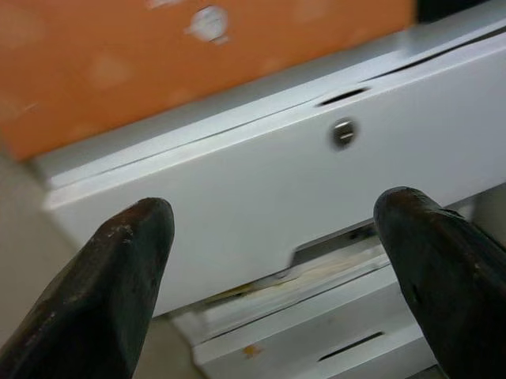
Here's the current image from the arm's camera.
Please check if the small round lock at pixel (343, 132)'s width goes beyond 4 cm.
no
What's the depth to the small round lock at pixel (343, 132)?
~230 mm
